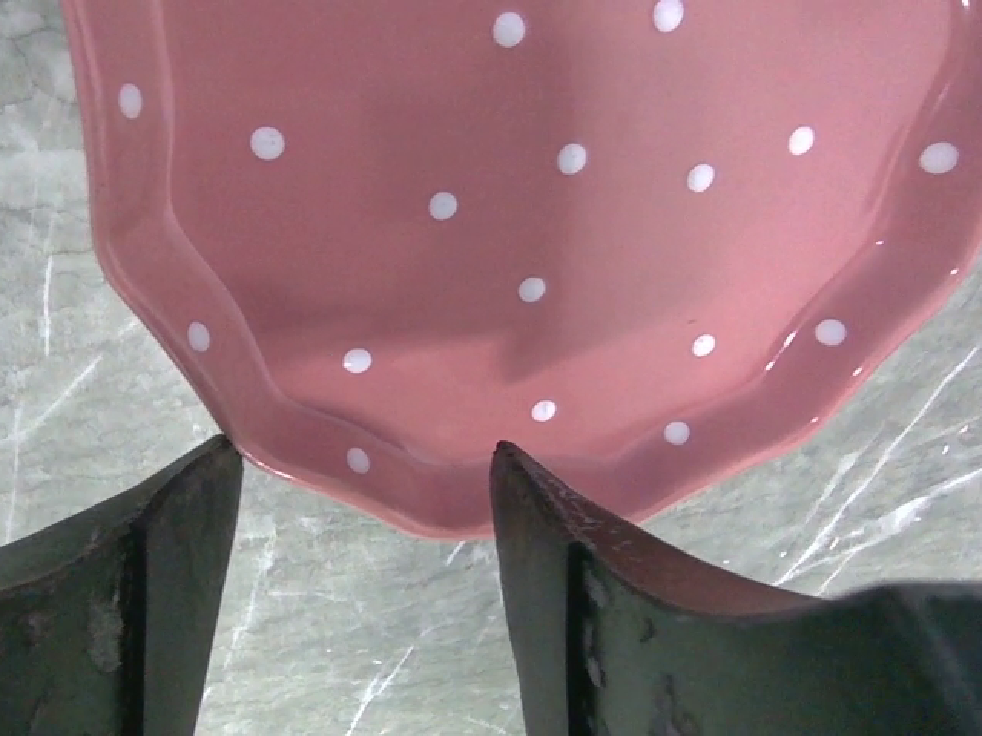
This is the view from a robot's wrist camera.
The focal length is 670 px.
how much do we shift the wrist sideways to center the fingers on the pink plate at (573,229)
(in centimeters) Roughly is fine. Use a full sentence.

Lining my fingers up with the pink plate takes a sideways move of 5 centimeters to the right.

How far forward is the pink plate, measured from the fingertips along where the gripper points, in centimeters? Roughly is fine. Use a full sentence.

The along-axis distance from the fingertips to the pink plate works out to 5 centimeters.

